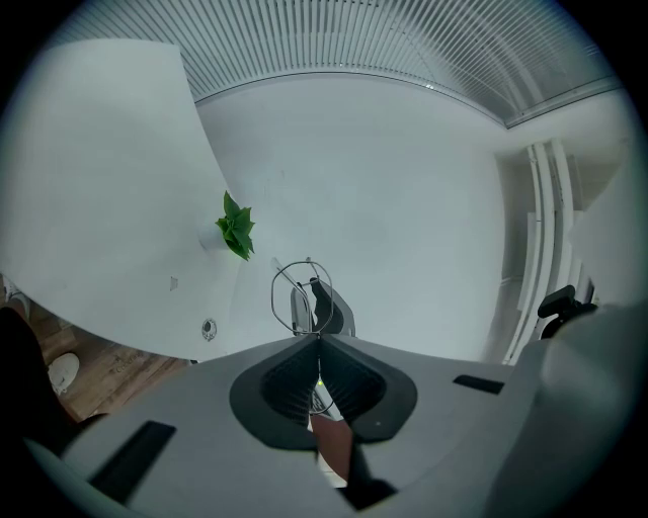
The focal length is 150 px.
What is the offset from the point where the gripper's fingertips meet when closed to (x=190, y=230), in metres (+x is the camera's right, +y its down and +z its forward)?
(-0.360, -0.127, 0.214)

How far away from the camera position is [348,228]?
2.214ft

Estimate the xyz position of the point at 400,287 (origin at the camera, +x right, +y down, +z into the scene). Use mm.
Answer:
(364, 143, 686)

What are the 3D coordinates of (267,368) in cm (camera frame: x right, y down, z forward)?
(-2.7, 5.2, 6.0)

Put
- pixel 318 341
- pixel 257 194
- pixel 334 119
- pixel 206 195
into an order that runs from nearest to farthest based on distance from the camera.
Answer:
1. pixel 318 341
2. pixel 206 195
3. pixel 334 119
4. pixel 257 194

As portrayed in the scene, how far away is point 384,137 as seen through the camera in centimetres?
54.7

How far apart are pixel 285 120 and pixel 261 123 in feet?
0.319

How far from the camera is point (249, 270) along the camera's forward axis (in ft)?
2.037

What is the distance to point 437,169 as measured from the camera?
61.0 cm

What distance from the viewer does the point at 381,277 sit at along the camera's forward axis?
26.93 inches

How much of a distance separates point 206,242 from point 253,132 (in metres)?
0.508

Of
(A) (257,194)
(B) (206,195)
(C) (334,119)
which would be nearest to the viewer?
(B) (206,195)

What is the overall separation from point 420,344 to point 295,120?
3.971ft

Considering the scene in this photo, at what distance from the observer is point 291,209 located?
2.196 ft

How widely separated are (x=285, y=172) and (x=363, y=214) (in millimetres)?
407

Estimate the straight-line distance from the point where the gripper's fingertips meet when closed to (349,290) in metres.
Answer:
0.586

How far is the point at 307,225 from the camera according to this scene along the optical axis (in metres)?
0.674

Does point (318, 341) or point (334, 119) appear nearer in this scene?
point (318, 341)

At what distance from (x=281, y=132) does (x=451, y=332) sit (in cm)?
134.1

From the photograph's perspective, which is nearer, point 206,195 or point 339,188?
point 206,195

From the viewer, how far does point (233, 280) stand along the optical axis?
0.523 metres

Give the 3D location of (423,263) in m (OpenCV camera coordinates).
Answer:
(0.498, 0.027, 0.693)

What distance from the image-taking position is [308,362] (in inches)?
3.38

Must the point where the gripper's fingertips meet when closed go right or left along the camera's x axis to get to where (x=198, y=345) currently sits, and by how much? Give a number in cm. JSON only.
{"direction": "left", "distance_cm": 33.9}

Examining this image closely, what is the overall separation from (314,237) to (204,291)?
471 mm

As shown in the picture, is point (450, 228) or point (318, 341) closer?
point (318, 341)

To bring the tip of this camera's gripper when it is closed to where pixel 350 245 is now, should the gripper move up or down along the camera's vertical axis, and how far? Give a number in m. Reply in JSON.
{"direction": "up", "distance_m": 0.112}
